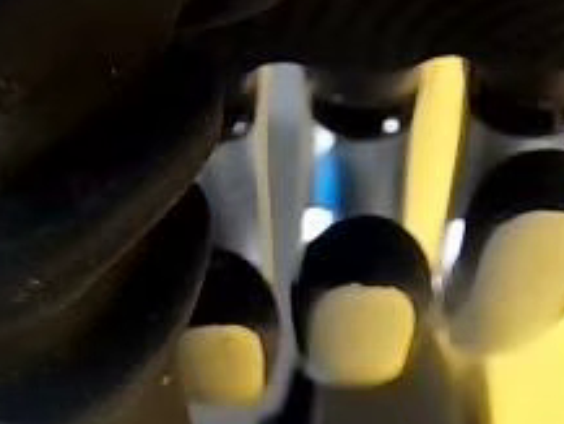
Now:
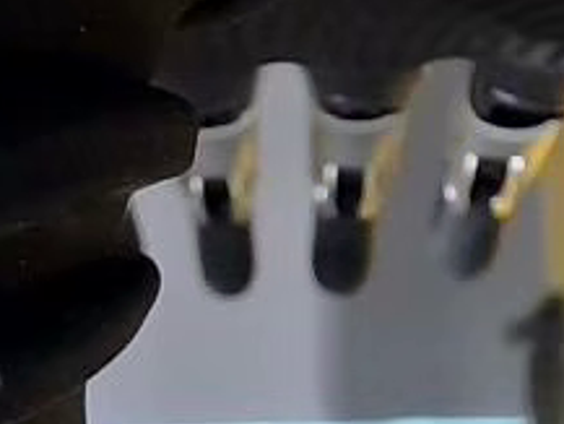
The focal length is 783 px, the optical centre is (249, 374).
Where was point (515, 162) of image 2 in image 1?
moved
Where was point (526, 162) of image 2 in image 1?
moved
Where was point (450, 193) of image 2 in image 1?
moved
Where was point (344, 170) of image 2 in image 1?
moved
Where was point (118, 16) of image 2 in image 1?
on the gripper
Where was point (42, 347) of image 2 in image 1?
on the gripper
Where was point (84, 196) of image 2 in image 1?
on the gripper
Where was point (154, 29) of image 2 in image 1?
on the gripper
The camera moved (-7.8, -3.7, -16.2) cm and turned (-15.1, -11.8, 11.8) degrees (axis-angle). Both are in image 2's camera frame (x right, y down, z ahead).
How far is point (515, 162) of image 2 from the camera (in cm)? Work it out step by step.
Same point in image 1: it moved, so can't triangulate
Estimated depth ≈ 14.9 cm
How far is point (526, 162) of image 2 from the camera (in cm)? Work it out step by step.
Same point in image 1: it moved, so can't triangulate
Estimated depth ≈ 15.0 cm
